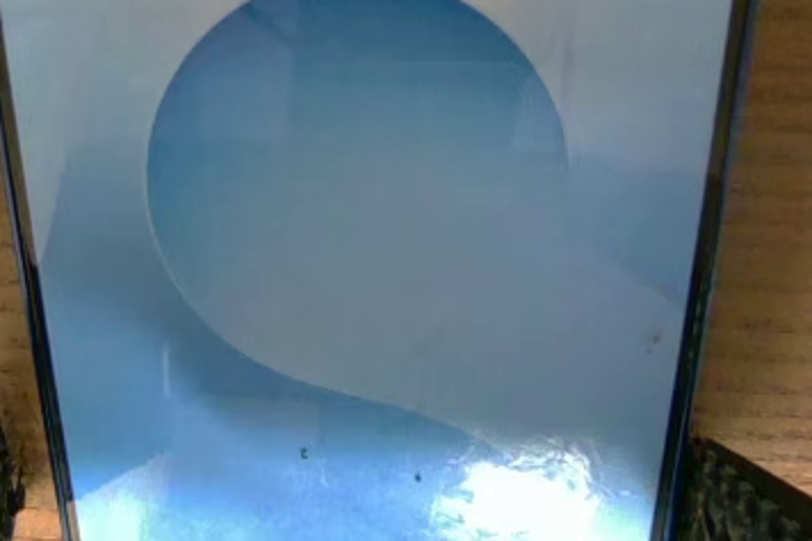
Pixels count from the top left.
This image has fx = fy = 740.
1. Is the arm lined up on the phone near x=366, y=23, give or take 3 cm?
no
